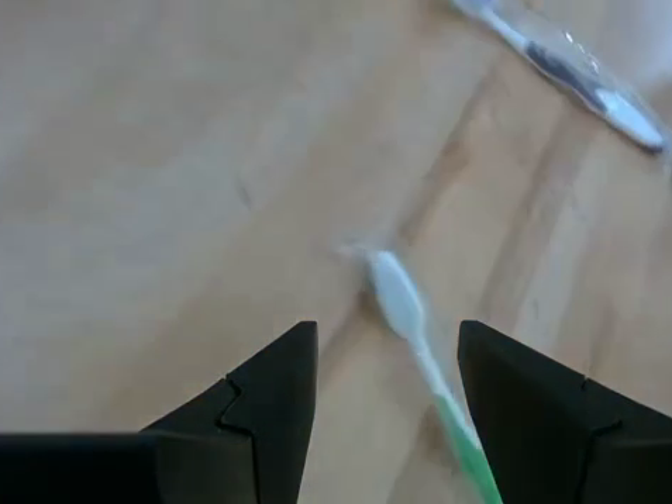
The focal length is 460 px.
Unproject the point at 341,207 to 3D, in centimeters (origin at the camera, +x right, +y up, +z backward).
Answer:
(0.2, 1.7, -18.0)

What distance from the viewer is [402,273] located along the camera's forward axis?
0.18 meters

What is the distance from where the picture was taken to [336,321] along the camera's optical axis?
0.548 feet

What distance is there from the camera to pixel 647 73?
0.30 m

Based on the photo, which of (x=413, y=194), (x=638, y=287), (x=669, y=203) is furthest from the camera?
(x=669, y=203)

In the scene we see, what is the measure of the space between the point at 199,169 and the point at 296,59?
65 millimetres

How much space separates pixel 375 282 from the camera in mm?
173

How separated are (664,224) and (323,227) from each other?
0.737 ft

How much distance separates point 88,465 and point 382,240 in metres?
0.15

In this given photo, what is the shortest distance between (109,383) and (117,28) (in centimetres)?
11.9

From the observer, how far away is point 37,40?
0.15m

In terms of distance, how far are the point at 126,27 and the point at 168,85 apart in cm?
2.4

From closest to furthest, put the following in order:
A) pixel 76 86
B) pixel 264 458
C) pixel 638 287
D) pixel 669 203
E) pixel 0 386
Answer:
pixel 264 458
pixel 0 386
pixel 76 86
pixel 638 287
pixel 669 203

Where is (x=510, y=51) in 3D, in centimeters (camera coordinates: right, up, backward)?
(9.6, 11.0, -24.8)

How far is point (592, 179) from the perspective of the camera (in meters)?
0.25

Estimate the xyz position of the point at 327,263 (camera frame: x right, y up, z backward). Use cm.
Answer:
(-0.3, -0.5, -17.1)

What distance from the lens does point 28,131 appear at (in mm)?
140

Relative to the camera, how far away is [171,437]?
0.04 meters

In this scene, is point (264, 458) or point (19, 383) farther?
point (19, 383)

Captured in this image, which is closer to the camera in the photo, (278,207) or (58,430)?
(58,430)

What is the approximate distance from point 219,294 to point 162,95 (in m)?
0.07

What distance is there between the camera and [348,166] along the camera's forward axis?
7.30 inches

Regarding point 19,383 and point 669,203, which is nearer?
point 19,383
